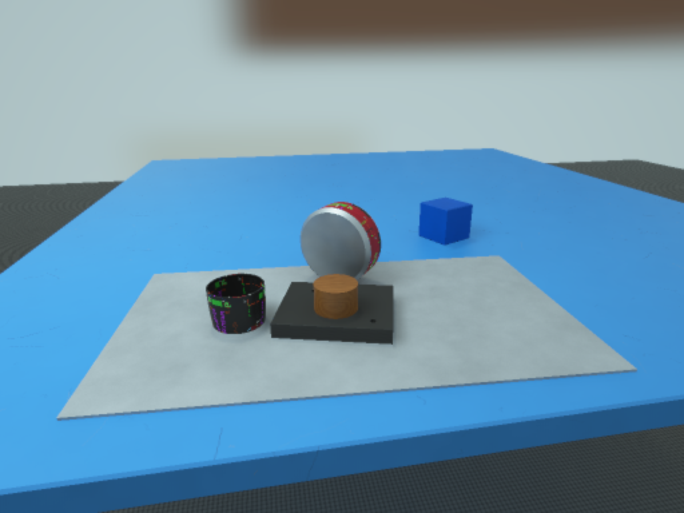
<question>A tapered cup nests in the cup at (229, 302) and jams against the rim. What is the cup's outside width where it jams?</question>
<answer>4.9cm.</answer>
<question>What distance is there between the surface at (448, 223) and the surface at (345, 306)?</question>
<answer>26.3cm.</answer>
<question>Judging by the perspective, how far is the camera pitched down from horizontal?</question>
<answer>22 deg.</answer>
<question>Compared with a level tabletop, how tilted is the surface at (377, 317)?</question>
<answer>1 deg.</answer>
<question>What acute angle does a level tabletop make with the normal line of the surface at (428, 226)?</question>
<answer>0 deg.</answer>
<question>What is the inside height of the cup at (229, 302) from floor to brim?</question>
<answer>3.2cm.</answer>
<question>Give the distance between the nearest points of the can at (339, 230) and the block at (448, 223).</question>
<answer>14.8cm.</answer>
